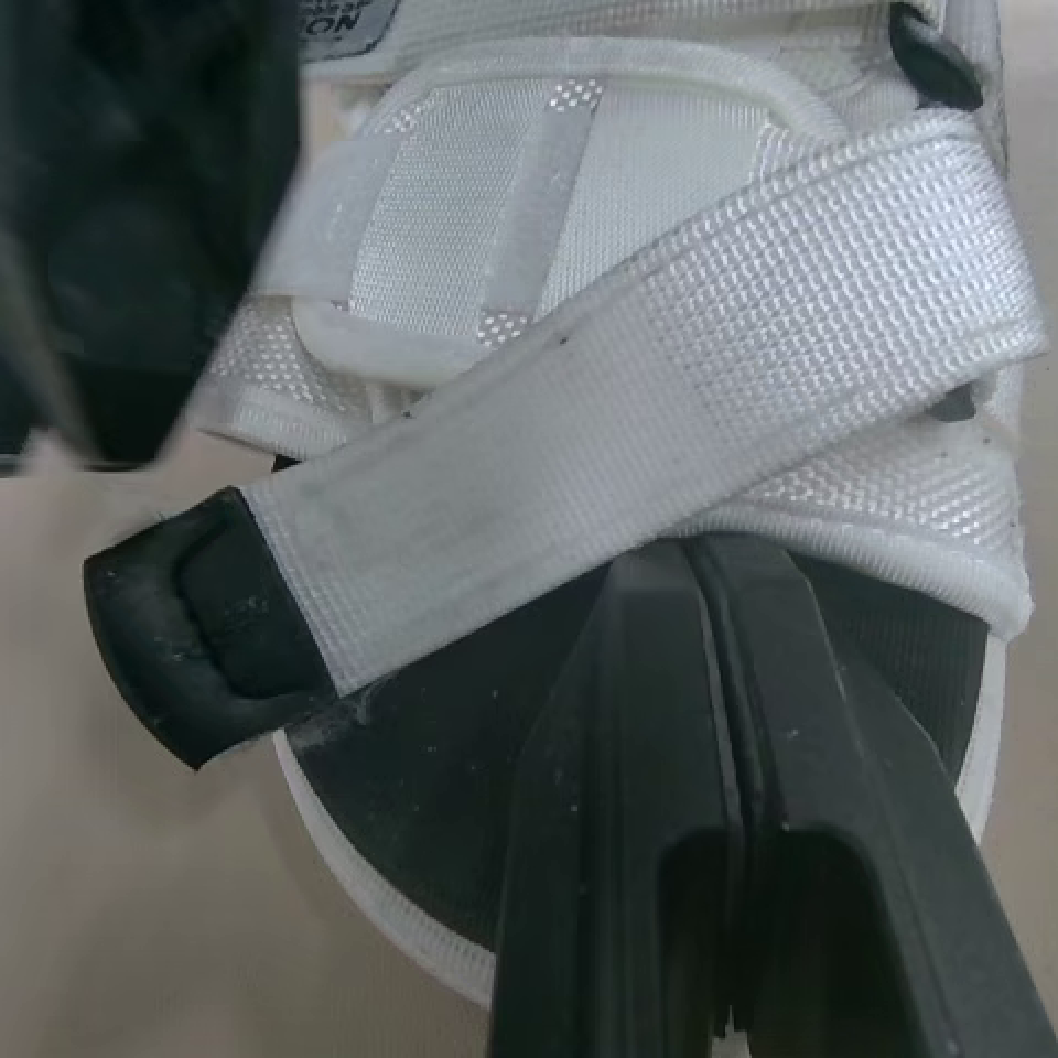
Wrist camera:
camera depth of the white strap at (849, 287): 3.0 inches
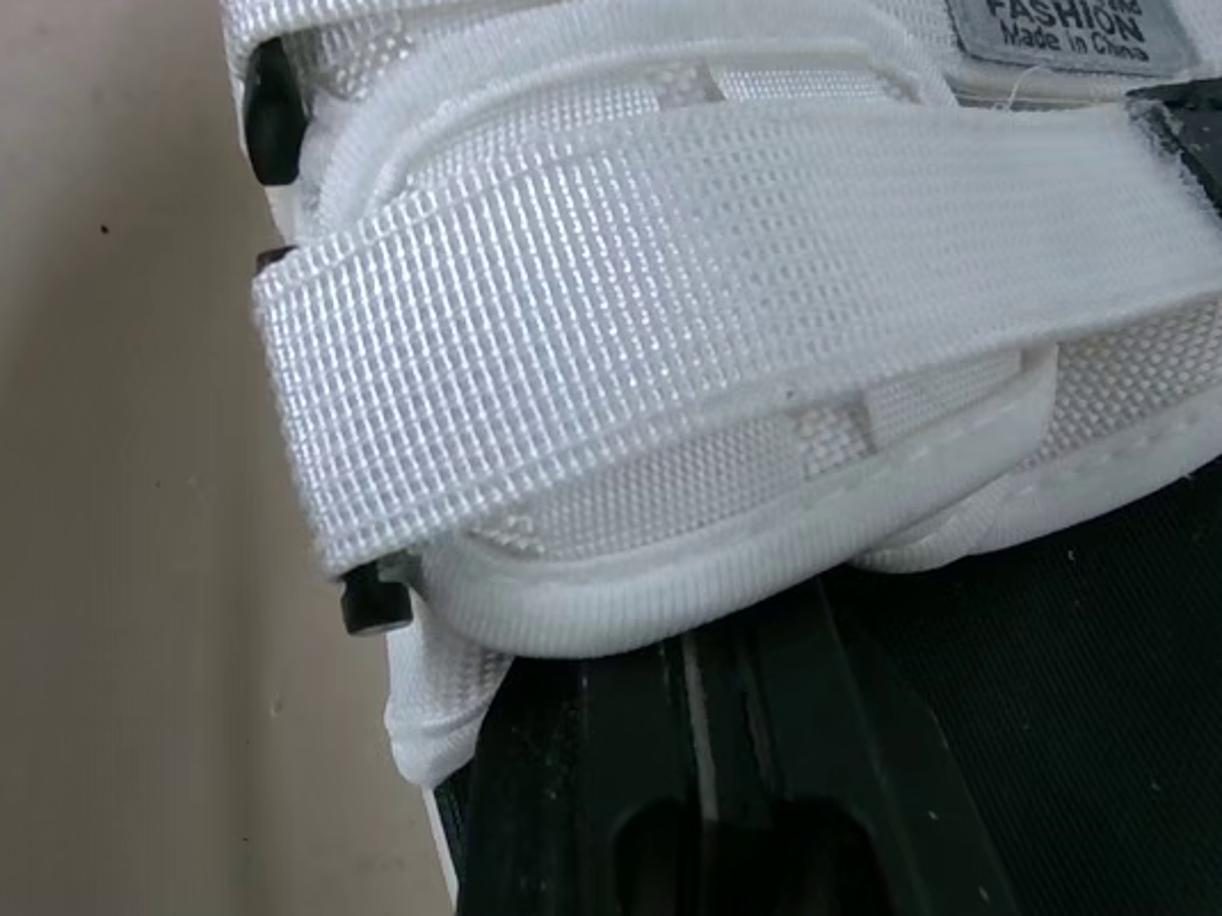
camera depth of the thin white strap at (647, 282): 2.3 inches
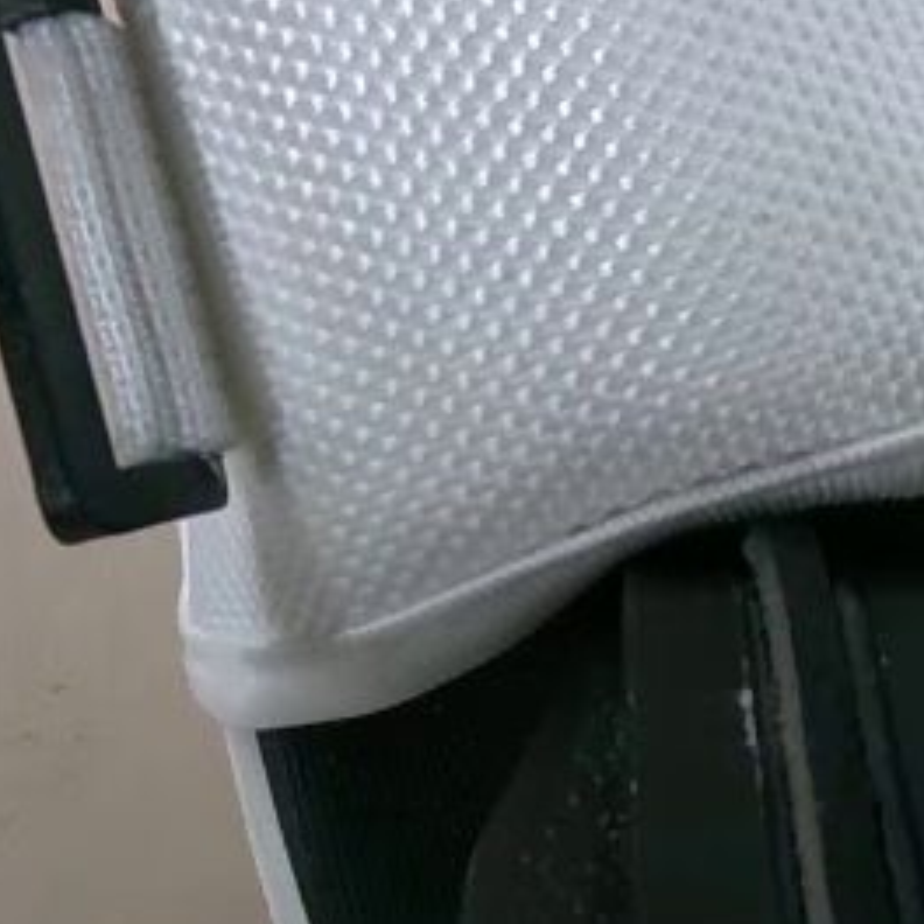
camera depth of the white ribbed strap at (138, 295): 2.8 inches
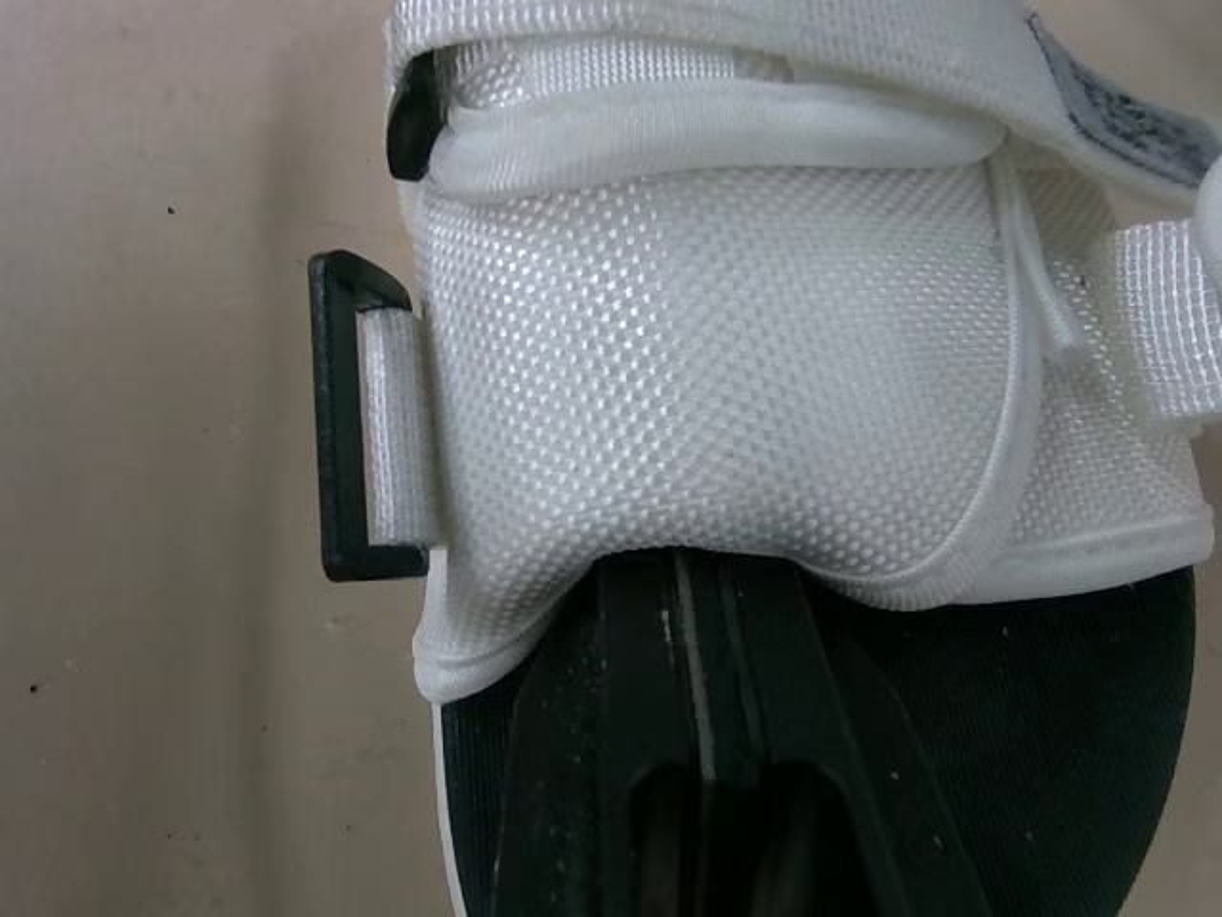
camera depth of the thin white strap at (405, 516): 2.8 inches
